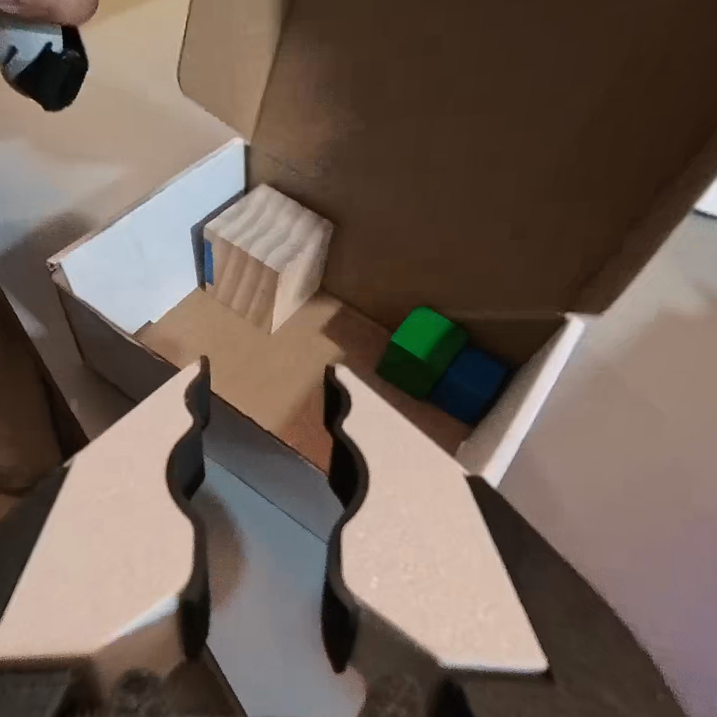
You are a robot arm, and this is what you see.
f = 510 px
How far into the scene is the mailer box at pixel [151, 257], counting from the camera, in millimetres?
roughly 198 mm
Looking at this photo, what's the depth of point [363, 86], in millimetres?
roughly 193 mm
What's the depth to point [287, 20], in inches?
roughly 7.6 in
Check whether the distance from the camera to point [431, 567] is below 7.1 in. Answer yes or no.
yes
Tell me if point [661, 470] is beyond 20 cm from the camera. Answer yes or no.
yes
